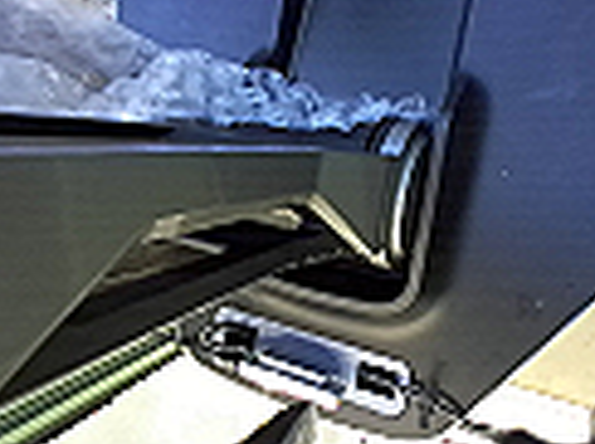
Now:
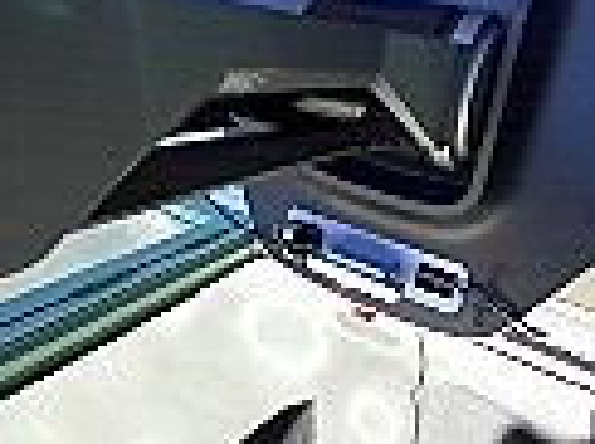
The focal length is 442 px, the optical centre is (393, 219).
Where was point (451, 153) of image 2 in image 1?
[387, 256]
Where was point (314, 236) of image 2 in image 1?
[246, 338]
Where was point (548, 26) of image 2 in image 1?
[470, 134]
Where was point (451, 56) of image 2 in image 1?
[382, 168]
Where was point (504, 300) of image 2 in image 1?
[447, 397]
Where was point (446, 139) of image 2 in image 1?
[382, 242]
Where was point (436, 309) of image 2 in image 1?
[378, 411]
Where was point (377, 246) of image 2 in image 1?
[310, 343]
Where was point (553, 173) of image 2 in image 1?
[485, 268]
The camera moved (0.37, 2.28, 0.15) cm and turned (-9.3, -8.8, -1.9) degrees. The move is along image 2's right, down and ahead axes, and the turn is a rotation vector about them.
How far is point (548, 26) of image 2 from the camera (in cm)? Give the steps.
Match in image 1: (470, 134)
Lens distortion: small
Corrected for the turn = (470, 134) rotated by (9.3, 8.8, 1.9) degrees = (552, 55)
Parallax in y = 55 − 26 = 29 px
Pixels from centre = 55 − 219 = -164 px
Depth = (focal length × move down − pixels from centre × move ahead) ÷ parallax = (442 × 2.28 − (-164) × 0.15) ÷ 29 = (1007.76 − (-24.6)) ÷ 29 = 1032.36 ÷ 29 = 35.6 cm
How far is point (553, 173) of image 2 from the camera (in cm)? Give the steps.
Match in image 1: (485, 268)
Lens distortion: small
Corrected for the turn = (485, 268) rotated by (9.3, 8.8, 1.9) degrees = (558, 201)
Parallax in y = 201 − 173 = 28 px
Pixels from centre = 201 − 219 = -18 px
Depth = (focal length × move down − pixels from centre × move ahead) ÷ parallax = (442 × 2.28 − (-18) × 0.15) ÷ 28 = (1007.76 − (-2.7)) ÷ 28 = 1010.46 ÷ 28 = 36.1 cm
